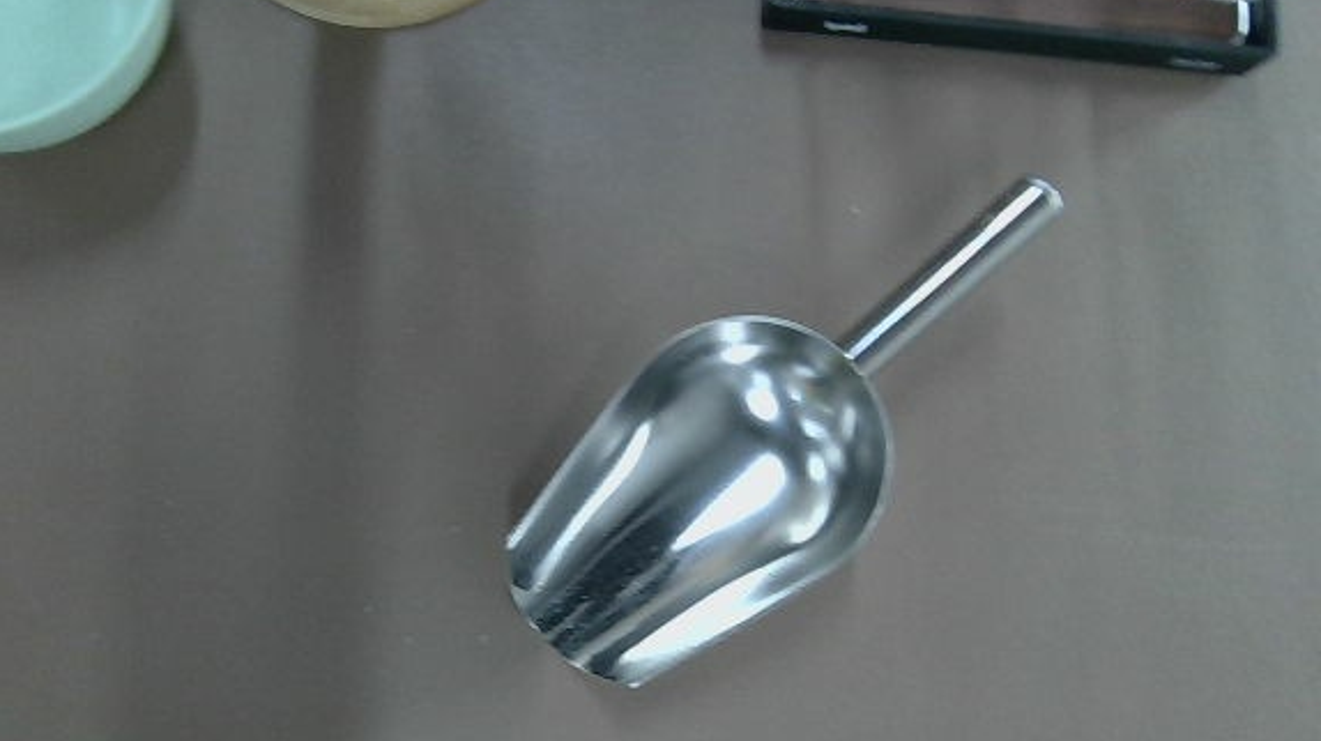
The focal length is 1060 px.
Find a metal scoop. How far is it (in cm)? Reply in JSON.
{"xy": [726, 484], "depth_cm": 37.8}
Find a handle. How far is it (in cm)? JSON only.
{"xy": [1032, 203], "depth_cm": 42.9}
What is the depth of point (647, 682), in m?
0.399
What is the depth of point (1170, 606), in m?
0.418
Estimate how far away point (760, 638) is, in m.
0.403
